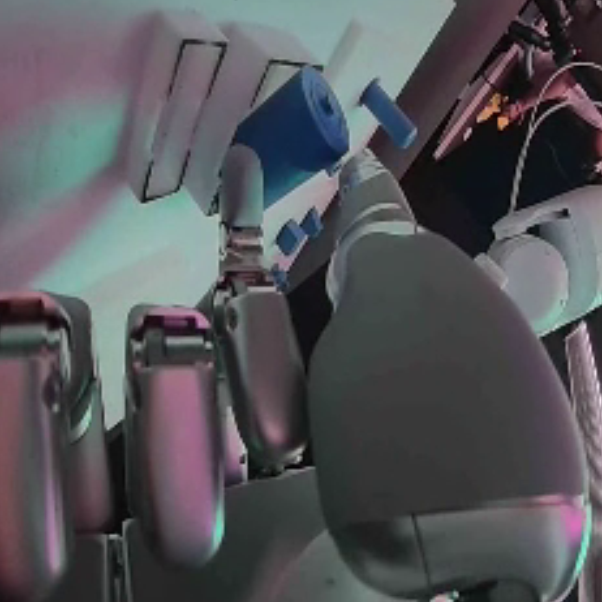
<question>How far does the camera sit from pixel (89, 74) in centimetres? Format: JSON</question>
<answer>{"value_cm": 7.9}</answer>
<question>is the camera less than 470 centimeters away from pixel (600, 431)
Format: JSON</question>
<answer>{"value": true}</answer>
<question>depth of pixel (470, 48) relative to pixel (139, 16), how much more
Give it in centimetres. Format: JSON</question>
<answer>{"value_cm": 31.9}</answer>
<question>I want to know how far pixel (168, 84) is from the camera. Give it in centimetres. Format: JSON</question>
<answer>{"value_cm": 9.1}</answer>
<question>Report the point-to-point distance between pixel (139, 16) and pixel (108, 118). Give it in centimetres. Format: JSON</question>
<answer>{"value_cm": 2.9}</answer>
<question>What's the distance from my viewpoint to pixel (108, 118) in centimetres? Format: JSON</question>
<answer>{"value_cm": 9.5}</answer>
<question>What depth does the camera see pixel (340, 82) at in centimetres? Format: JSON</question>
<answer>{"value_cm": 18.1}</answer>
